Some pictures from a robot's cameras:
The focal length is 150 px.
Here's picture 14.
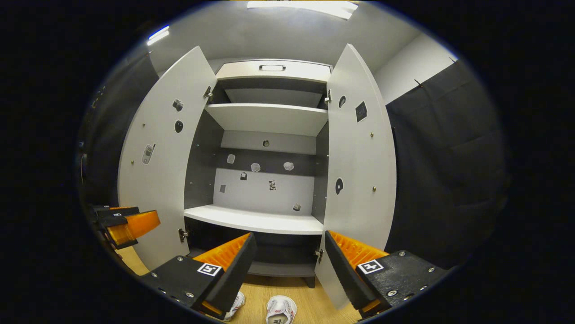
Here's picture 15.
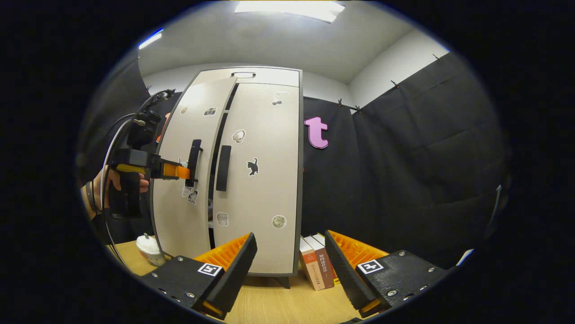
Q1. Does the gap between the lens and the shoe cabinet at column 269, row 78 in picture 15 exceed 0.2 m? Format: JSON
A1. {"answer": true}

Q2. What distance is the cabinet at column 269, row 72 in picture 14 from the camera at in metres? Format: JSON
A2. {"answer_m": 0.464}

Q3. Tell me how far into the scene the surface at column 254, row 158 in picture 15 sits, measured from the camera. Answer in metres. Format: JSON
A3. {"answer_m": 0.412}

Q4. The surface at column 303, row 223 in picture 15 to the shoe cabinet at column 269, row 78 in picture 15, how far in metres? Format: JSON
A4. {"answer_m": 0.896}

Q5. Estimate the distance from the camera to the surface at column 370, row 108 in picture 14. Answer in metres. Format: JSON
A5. {"answer_m": 0.201}

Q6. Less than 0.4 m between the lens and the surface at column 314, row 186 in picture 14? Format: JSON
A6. {"answer": false}

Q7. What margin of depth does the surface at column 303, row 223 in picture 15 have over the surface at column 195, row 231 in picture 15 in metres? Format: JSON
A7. {"answer_m": 0.513}

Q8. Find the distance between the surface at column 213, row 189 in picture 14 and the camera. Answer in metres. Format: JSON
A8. {"answer_m": 0.637}

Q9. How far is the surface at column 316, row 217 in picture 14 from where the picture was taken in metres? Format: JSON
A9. {"answer_m": 0.544}

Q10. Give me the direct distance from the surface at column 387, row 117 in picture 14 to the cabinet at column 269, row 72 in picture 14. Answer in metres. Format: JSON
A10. {"answer_m": 0.508}

